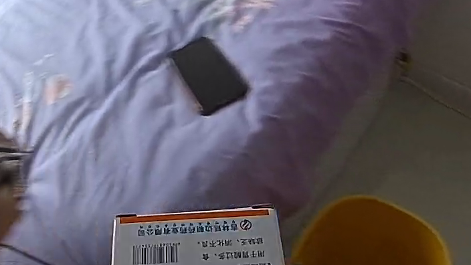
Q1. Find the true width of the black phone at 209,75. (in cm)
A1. Roughly 7.6 cm.

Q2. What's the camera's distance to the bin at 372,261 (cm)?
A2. Roughly 66.2 cm.

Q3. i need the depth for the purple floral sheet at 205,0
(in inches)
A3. Roughly 27.4 in.

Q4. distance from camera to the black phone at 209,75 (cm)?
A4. Roughly 58.6 cm.

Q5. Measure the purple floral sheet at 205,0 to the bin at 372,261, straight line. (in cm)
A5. Roughly 54.9 cm.

